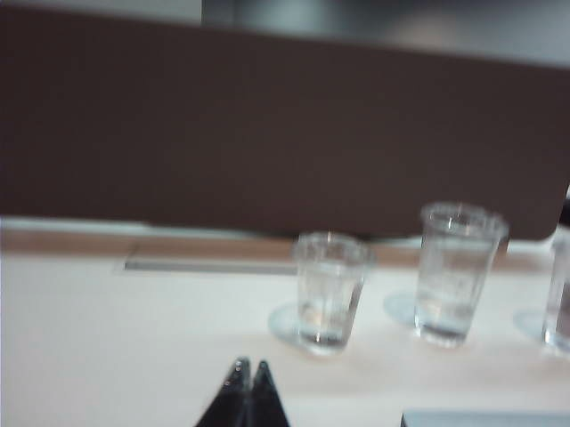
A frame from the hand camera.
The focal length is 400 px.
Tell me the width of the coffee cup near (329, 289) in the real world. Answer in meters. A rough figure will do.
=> 0.07 m
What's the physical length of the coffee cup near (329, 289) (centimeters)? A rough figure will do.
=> 13 cm
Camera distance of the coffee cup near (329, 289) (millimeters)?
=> 436 mm
